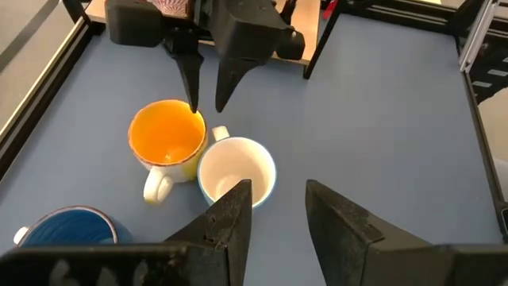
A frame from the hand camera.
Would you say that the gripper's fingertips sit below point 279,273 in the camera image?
no

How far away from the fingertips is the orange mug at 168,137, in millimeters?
266 millimeters

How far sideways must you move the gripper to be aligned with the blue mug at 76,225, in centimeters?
left by 19.8 centimeters

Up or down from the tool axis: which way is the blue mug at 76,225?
down

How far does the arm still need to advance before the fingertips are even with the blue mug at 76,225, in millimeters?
124 millimeters

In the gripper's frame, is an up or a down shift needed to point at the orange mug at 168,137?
down

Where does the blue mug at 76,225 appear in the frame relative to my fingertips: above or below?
below

